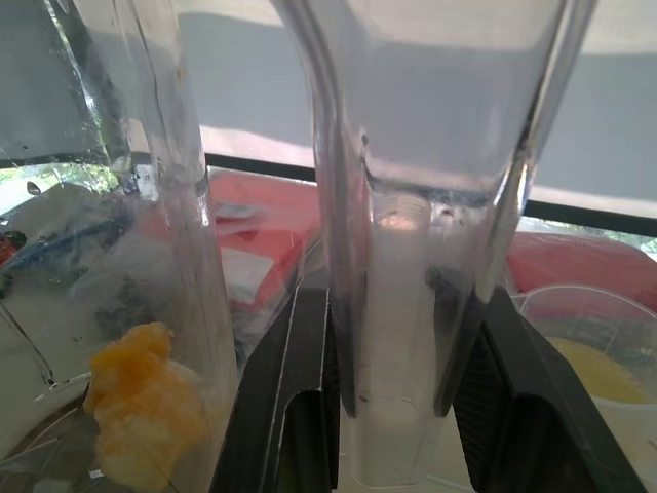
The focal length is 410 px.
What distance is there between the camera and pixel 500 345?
65 mm

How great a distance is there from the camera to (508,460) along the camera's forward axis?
6.3 cm

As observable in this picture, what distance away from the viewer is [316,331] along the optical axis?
66 mm

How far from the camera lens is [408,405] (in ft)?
0.25

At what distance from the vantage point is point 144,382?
0.13 meters

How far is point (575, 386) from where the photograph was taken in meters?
0.06

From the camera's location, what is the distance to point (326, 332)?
0.07 meters

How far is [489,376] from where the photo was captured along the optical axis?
0.06 metres

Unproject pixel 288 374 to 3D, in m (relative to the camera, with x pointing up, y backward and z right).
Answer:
(-0.019, -0.061, -0.005)

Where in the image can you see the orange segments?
[144, 402]
